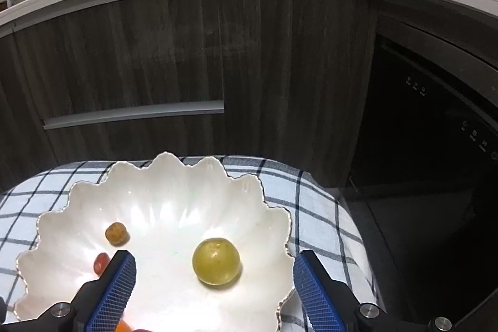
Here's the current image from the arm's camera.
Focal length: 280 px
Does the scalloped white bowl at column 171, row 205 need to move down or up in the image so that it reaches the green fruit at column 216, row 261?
Down
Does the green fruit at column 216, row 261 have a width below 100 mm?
Yes
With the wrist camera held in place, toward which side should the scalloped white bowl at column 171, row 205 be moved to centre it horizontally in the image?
Right
